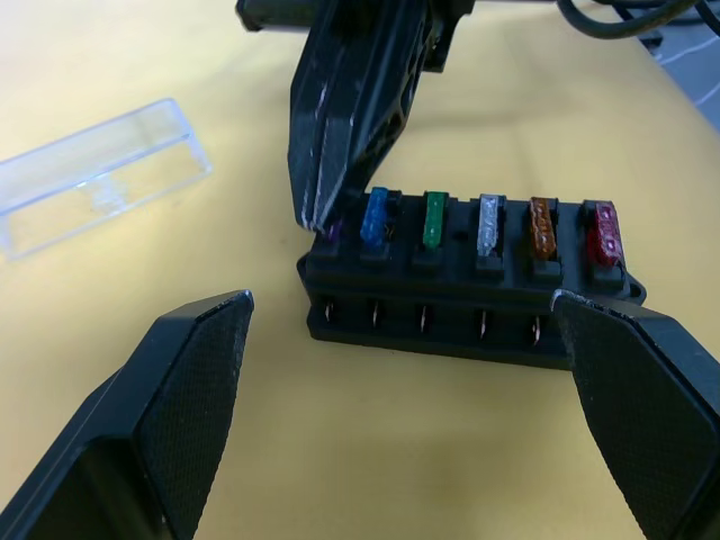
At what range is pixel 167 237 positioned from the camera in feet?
0.613

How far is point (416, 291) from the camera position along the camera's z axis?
0.418ft

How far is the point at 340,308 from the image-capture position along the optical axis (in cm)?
14.1

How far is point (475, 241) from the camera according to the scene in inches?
5.08

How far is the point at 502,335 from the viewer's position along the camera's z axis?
0.436ft

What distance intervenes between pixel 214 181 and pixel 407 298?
0.400 feet

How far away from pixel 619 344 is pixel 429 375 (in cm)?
7.2

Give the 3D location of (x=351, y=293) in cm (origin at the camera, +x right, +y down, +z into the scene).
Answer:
(-0.3, 0.7, 13.2)

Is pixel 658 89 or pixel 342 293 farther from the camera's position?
pixel 658 89

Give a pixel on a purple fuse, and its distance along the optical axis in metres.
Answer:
[334, 233], 0.129 metres

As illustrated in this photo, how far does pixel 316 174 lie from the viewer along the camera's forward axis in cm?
11.8

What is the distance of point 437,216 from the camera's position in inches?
5.08

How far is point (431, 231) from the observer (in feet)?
0.417

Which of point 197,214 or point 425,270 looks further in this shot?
point 197,214

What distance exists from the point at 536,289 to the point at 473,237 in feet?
0.076

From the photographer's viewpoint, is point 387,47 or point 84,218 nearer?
point 387,47

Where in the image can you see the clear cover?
(95, 176)

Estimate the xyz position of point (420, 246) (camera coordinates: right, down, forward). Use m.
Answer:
(0.017, -0.006, 0.128)
